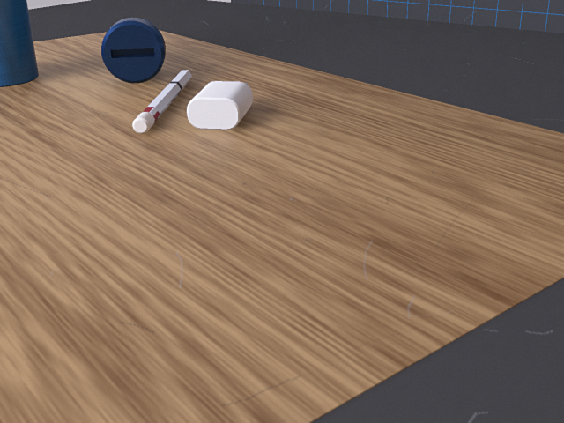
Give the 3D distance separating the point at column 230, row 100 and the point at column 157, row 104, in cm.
about 4.6 cm
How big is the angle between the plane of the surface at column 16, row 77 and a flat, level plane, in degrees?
about 90 deg
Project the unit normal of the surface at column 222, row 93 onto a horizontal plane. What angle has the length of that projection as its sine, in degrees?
about 1 deg
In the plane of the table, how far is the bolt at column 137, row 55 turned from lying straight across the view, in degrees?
about 85 deg
